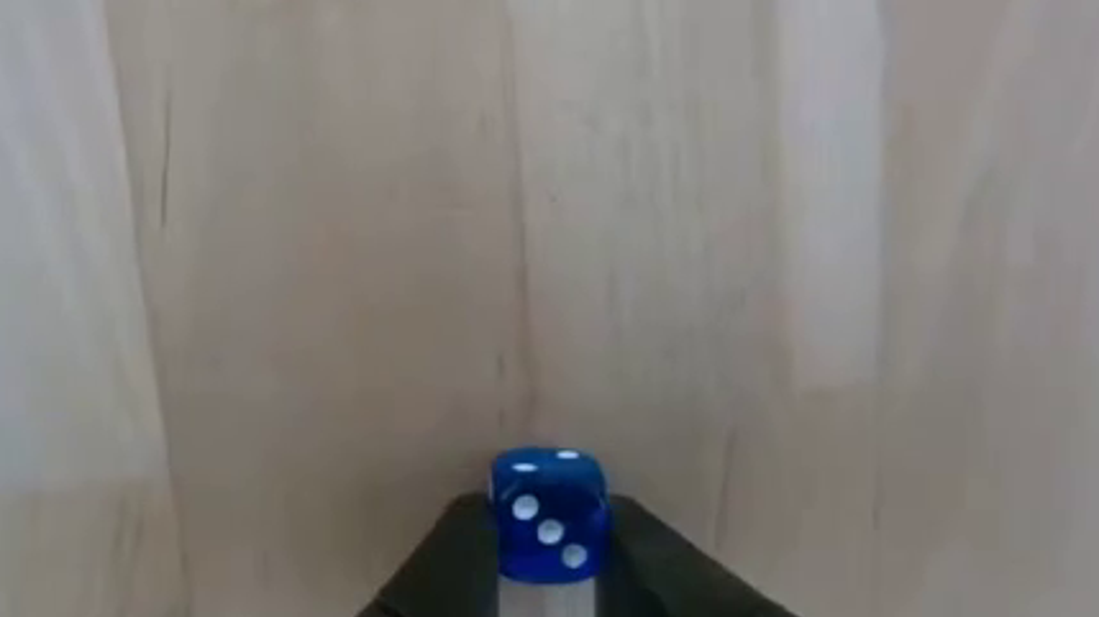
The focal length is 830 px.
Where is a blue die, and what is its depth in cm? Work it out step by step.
Location: (546, 485)
Opposite edges: (549, 449), (549, 582)
Size in the image = 582 - 449 = 133 px
Actual size: about 1.6 cm
Depth = focal length * actual size / size in the image = 830 * 1.6 / 133 = 10.0 cm
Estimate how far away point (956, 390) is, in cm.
10.4
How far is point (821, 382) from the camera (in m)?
0.10
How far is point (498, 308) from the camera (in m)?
0.10
